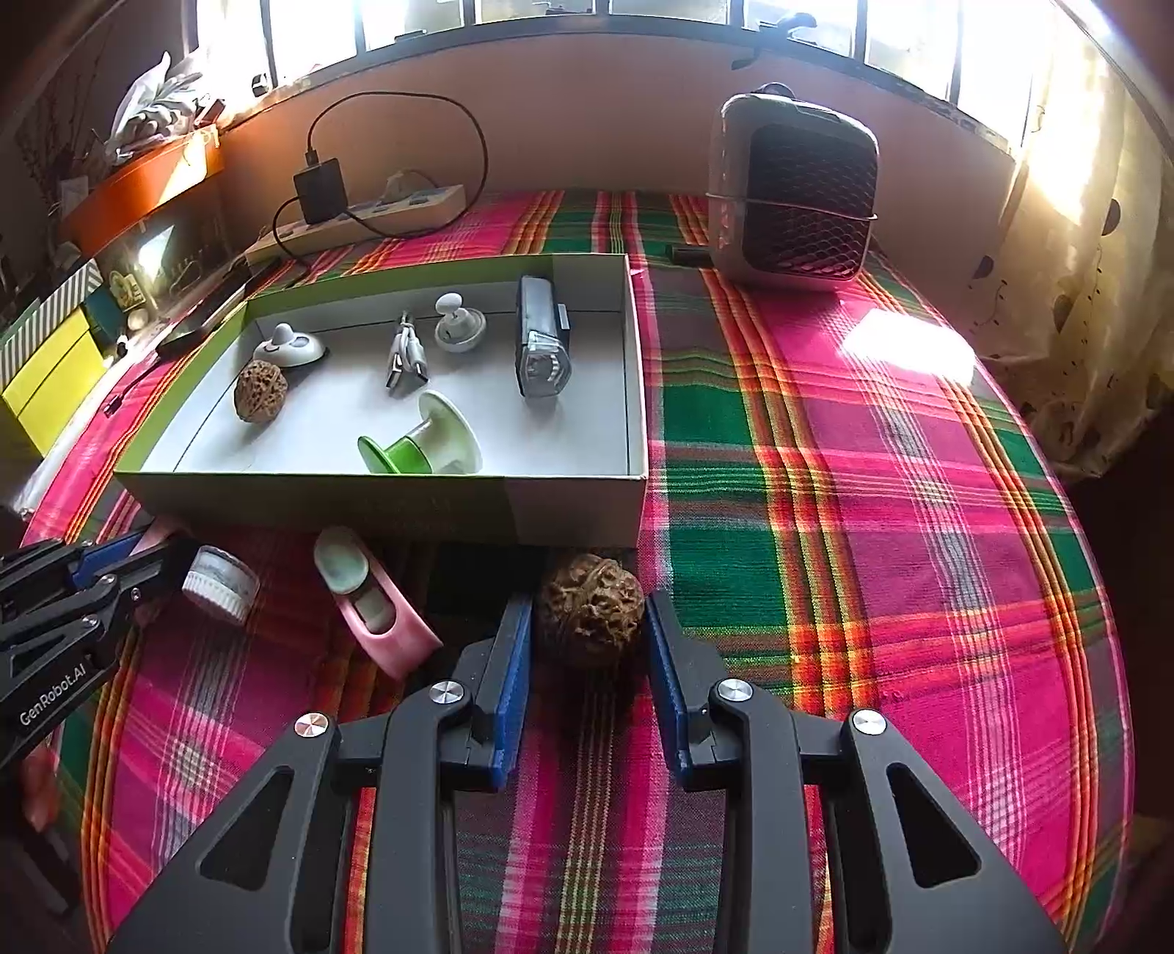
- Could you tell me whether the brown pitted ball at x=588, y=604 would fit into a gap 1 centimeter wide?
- No
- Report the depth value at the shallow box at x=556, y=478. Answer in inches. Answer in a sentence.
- The distance from the camera to the shallow box at x=556, y=478 is 4.6 inches.
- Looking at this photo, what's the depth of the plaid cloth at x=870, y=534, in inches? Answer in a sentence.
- The plaid cloth at x=870, y=534 lies at roughly 5.7 inches from the camera.
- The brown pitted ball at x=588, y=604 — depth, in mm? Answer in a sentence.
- The range from the camera to the brown pitted ball at x=588, y=604 is 107 millimeters.
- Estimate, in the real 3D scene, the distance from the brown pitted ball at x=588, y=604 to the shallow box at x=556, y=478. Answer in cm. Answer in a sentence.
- The distance separating the brown pitted ball at x=588, y=604 and the shallow box at x=556, y=478 is roughly 3.3 centimeters.
